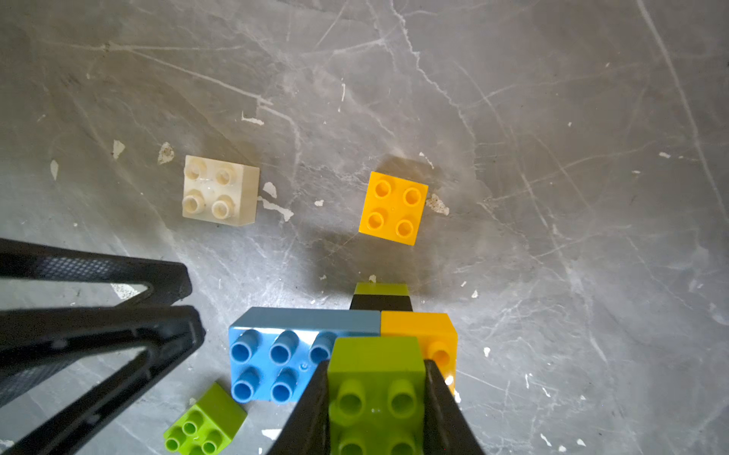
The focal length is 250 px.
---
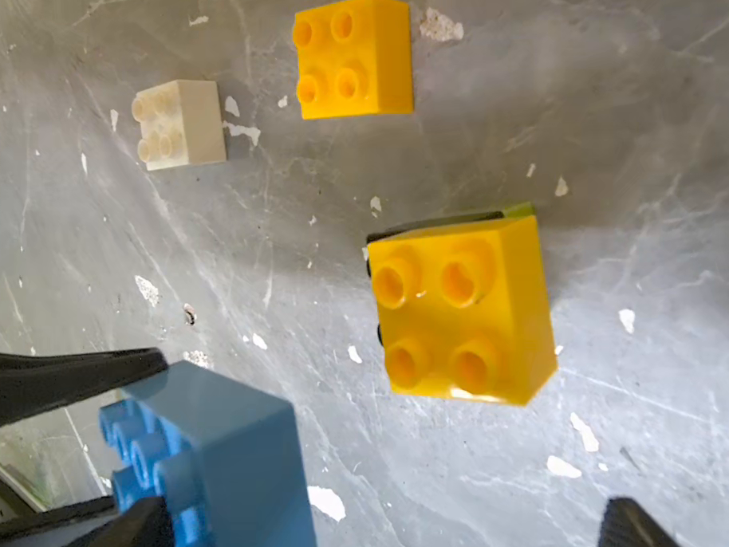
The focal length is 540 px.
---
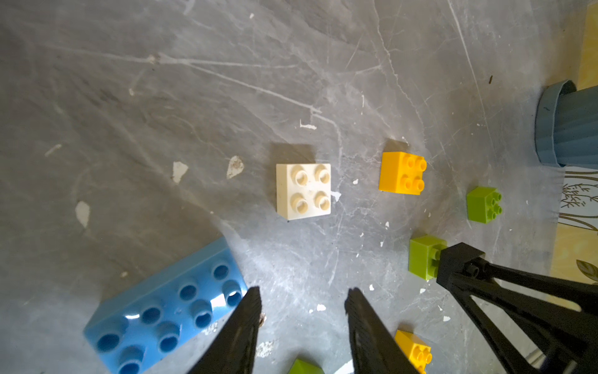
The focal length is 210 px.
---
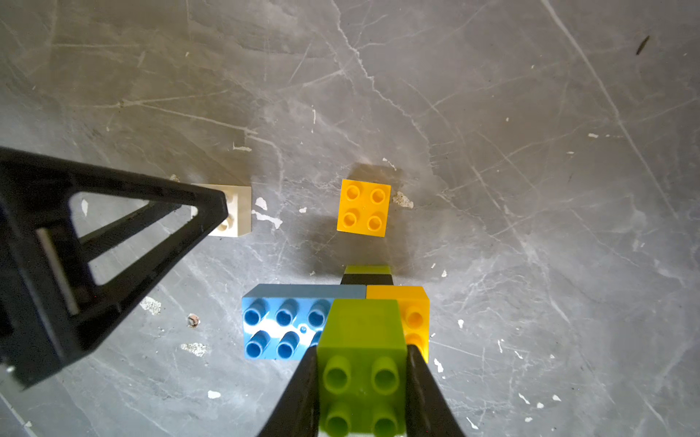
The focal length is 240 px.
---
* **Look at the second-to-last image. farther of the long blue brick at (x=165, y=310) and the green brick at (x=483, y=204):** the green brick
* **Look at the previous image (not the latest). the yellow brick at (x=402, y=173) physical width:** 1.4 inches
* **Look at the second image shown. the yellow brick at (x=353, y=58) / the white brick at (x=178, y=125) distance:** 3.7 inches
